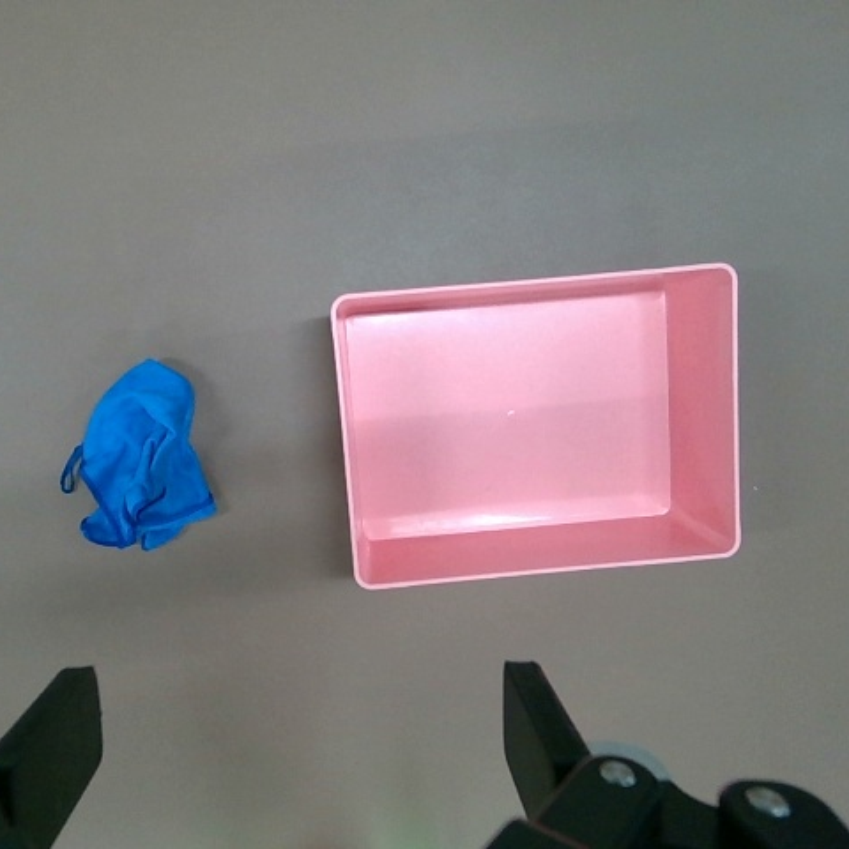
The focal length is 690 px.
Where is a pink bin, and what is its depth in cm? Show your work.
Position in the image: (542, 425)
Endpoints: (344, 443), (737, 410)
Span in the image = √((737 - 344)² + (443 - 410)²) = 394 px
Real span ≈ 33.2 cm
Depth = focal length · real span / span in the image = 690 · 33.2 / 394 = 58.1 cm
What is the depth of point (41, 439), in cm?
64.9
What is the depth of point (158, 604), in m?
0.67
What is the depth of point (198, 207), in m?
0.62
